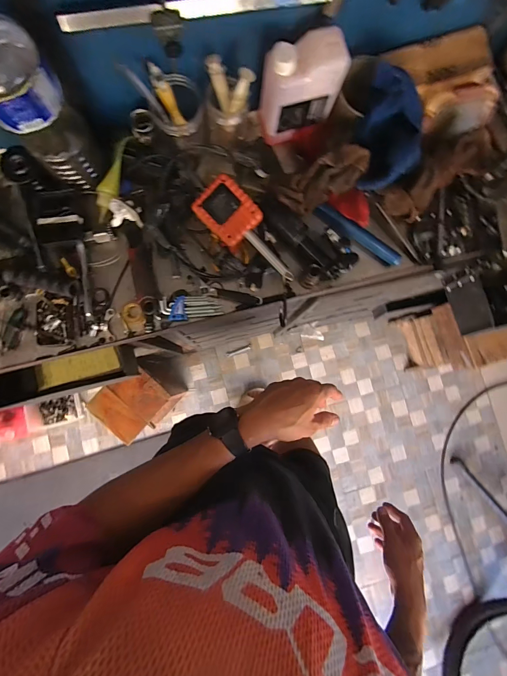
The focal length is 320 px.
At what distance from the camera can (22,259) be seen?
587mm

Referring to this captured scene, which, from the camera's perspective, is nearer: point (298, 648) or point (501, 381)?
point (298, 648)

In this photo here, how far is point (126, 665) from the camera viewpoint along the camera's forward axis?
0.529 ft

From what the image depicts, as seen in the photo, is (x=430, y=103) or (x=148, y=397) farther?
(x=148, y=397)

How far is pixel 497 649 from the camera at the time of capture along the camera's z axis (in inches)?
56.79

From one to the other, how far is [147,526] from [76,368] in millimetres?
654

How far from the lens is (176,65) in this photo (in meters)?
0.52

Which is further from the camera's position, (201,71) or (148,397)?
(148,397)

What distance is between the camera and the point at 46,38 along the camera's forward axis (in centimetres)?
42.2

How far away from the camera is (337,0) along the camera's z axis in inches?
18.38

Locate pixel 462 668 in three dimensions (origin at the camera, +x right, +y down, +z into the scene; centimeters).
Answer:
(94.0, 148.2, 143.7)

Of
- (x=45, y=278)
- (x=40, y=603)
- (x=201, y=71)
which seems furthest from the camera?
(x=45, y=278)

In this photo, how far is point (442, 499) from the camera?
59.51 inches

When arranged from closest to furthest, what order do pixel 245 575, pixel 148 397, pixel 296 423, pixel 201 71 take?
pixel 245 575, pixel 296 423, pixel 201 71, pixel 148 397

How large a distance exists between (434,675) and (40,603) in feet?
6.59

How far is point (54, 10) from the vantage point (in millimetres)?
406

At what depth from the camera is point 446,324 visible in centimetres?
122.1

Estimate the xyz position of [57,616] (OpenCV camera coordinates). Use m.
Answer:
(-0.110, 0.156, 0.179)

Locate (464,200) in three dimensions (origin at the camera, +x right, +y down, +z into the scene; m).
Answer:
(0.427, -0.279, 0.649)

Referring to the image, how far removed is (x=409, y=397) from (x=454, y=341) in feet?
1.45

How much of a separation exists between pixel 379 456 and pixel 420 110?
4.545 ft

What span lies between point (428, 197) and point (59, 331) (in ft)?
2.50

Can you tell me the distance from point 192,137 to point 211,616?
0.70 metres
